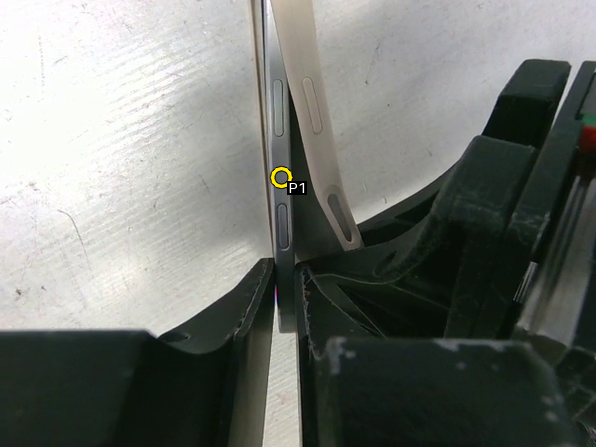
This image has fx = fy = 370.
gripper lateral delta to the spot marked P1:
left 0.1 centimeters
